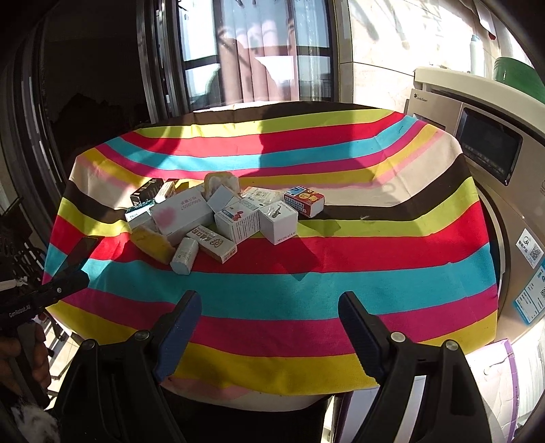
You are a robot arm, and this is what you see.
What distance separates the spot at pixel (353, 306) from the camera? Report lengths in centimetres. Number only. 9.3
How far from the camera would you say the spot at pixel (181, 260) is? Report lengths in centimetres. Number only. 24.3
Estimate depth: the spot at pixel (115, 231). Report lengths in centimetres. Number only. 34.6
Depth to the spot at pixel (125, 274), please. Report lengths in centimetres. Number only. 25.9
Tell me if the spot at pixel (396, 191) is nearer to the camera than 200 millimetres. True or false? False
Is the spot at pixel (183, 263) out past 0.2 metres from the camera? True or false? True
